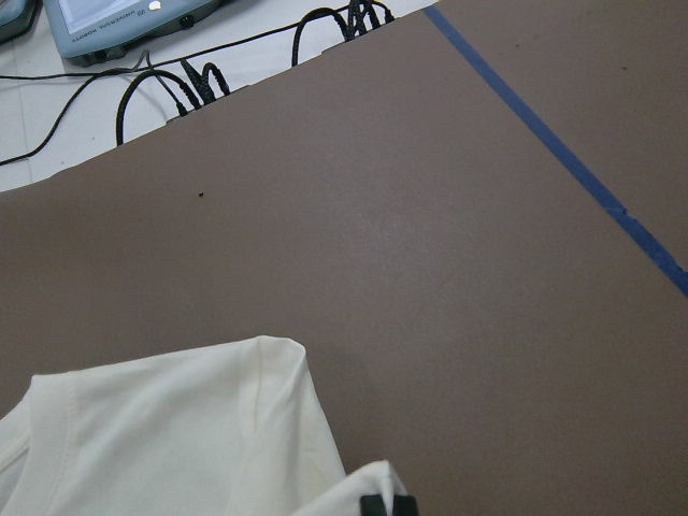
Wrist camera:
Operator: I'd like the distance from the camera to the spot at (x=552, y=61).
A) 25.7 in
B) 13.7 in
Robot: B)
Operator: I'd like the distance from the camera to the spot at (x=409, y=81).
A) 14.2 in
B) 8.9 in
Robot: A)
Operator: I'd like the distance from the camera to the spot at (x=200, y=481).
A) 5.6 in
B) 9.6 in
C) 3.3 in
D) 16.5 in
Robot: B)
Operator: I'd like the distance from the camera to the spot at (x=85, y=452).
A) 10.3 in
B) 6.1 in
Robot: A)
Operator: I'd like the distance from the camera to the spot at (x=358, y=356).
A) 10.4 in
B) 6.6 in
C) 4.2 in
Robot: A)
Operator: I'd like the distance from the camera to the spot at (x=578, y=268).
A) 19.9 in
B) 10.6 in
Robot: B)
